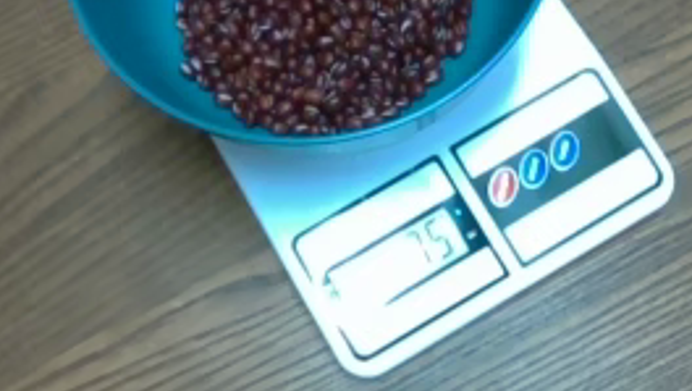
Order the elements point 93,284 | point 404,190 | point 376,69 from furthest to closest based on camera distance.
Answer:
1. point 93,284
2. point 404,190
3. point 376,69

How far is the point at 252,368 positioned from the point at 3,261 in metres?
0.118

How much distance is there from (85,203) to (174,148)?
4.5 centimetres

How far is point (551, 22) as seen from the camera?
1.145ft

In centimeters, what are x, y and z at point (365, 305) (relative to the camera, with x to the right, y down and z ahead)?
(0.8, 4.3, 33.0)

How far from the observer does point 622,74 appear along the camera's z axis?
0.363 meters

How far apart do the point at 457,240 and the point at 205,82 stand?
0.114 meters

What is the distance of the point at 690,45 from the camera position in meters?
0.364

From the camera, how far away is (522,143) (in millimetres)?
339

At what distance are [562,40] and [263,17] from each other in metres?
0.121

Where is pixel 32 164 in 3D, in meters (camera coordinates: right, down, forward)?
(-0.137, -0.014, 0.378)

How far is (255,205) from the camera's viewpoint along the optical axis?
0.341 meters

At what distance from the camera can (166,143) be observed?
375mm

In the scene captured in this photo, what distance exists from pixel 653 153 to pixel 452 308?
102 mm

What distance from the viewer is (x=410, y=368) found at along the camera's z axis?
13.31 inches

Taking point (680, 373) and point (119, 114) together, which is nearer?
point (680, 373)

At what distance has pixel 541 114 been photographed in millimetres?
341

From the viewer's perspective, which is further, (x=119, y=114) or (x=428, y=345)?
(x=119, y=114)

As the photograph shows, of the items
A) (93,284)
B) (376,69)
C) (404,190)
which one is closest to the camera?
(376,69)

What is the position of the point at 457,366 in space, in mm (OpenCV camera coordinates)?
(45, 68, 337)

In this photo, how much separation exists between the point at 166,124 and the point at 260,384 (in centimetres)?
12.1

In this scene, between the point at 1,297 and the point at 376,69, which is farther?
the point at 1,297

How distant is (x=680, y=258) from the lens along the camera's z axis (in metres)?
0.340
